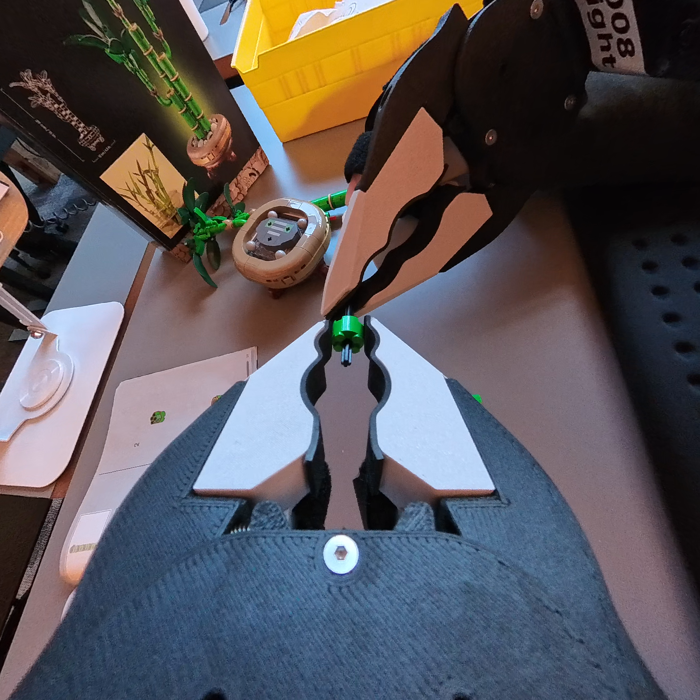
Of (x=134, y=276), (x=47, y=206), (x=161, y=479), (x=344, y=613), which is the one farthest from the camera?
(x=47, y=206)

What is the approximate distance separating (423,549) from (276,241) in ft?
0.926

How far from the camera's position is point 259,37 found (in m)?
0.414

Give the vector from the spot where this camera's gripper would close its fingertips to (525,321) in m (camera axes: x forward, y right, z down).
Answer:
(0.091, 0.147, -0.009)

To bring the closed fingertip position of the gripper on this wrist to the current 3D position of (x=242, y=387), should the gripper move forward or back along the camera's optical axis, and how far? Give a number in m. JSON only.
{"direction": "back", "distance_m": 0.060}

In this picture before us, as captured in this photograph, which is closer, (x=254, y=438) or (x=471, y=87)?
(x=254, y=438)

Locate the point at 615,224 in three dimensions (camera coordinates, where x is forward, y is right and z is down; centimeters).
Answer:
(23.4, 21.2, -10.0)

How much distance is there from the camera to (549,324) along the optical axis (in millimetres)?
238

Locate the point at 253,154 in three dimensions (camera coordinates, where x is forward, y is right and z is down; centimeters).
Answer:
(39.8, -13.1, -26.5)

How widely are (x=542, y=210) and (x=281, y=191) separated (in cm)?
30.9

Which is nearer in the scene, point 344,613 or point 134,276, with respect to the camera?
point 344,613

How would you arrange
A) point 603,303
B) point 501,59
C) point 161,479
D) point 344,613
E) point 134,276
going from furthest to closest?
point 134,276 > point 603,303 > point 501,59 > point 161,479 > point 344,613

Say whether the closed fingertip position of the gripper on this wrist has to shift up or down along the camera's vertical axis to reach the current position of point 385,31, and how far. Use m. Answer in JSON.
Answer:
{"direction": "up", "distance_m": 0.334}

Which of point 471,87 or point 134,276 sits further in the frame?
point 134,276

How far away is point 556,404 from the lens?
0.706 ft

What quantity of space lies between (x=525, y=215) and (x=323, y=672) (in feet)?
1.128

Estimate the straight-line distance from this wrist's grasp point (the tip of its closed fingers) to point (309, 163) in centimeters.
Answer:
35.0

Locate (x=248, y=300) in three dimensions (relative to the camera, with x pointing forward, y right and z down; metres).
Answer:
(0.335, -0.116, -0.056)

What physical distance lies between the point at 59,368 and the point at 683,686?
0.586m

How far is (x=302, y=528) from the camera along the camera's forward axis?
228mm

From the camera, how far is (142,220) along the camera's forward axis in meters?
0.330

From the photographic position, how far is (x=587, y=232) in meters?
0.247

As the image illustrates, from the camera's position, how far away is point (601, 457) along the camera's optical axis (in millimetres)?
196

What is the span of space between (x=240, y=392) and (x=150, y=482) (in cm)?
3.2

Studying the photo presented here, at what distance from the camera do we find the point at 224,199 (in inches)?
15.27

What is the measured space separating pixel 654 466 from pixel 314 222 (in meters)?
0.314

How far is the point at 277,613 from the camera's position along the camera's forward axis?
0.044m
